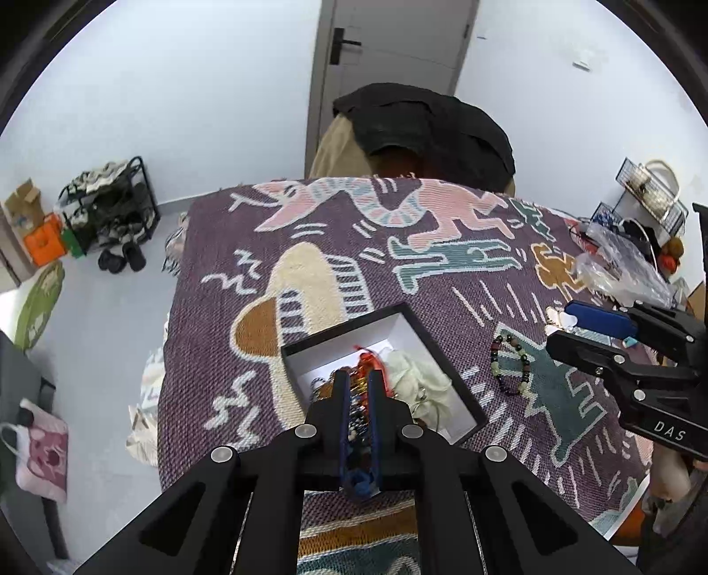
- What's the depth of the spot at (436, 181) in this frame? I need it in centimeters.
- 42.0 centimetres
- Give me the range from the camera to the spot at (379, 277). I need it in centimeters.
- 30.8 centimetres
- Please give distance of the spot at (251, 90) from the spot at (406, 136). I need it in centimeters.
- 115.9 centimetres
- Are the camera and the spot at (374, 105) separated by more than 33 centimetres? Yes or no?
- yes
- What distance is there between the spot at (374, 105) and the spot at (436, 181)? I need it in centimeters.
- 25.9 centimetres
